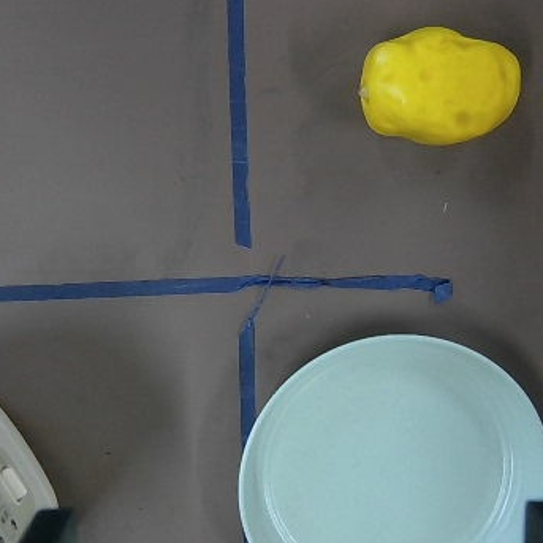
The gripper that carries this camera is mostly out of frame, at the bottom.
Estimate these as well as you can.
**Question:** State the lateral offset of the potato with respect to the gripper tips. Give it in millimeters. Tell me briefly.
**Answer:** That's 97 mm to the right.

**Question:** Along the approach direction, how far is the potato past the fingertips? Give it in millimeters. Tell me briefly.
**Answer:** I'd say 250 mm.

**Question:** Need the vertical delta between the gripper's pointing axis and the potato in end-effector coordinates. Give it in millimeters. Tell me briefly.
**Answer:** Moving 127 mm up aligns it.

